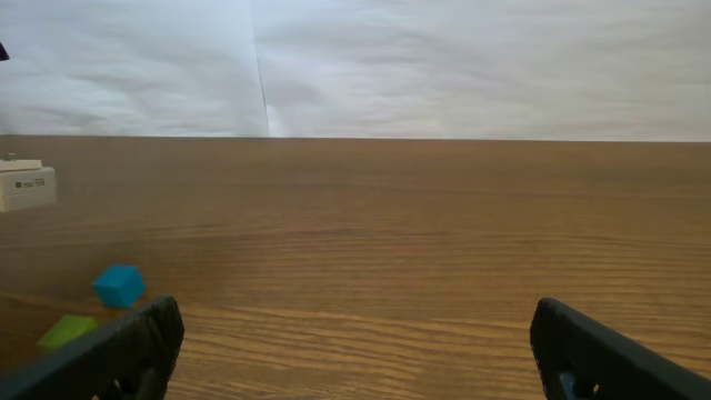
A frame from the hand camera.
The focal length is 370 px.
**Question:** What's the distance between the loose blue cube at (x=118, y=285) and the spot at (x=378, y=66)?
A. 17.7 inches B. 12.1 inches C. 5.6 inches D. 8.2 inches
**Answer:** A

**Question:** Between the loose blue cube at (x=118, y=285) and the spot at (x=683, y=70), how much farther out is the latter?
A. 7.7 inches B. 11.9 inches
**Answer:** A

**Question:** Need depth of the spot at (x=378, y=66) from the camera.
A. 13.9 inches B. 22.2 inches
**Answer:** B

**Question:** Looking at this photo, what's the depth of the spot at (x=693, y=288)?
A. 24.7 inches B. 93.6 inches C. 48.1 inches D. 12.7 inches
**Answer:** D

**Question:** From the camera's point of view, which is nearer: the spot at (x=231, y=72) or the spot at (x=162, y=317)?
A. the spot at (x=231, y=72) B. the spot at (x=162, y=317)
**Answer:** B

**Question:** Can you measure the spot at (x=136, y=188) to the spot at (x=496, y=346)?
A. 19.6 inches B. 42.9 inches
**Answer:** A

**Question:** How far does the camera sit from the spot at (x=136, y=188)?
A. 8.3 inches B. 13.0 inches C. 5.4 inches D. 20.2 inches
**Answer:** D

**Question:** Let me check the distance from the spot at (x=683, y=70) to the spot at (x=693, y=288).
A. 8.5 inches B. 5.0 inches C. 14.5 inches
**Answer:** C

